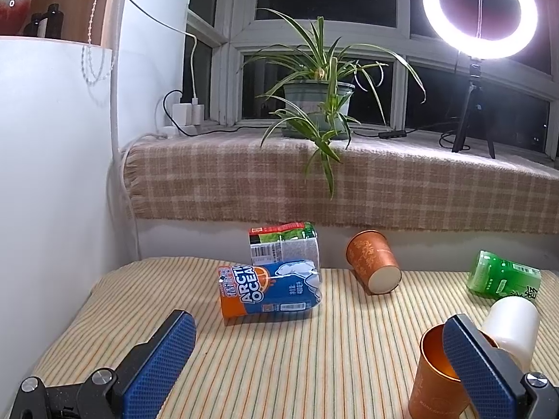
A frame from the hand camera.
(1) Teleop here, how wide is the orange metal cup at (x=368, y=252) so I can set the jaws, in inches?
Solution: It measures about 2.4 inches.
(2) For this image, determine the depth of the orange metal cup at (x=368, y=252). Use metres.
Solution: Roughly 0.425 metres from the viewpoint.
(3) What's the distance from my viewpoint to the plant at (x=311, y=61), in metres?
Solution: Depth: 0.527 metres.
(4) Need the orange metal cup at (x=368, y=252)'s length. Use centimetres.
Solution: Roughly 10.2 centimetres.
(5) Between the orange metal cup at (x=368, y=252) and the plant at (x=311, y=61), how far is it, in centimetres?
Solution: approx 39.4 centimetres
